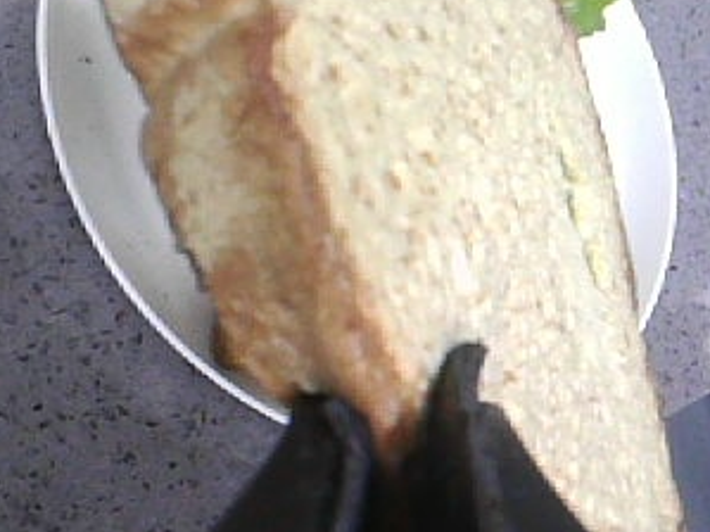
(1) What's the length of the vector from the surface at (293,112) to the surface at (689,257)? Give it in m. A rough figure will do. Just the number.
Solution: 0.27
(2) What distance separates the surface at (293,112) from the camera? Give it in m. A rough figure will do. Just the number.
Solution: 0.11
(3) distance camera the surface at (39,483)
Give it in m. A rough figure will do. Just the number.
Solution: 0.25
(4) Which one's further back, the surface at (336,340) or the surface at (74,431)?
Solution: surface at (74,431)
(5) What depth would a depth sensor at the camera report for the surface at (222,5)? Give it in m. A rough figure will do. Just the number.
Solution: 0.11
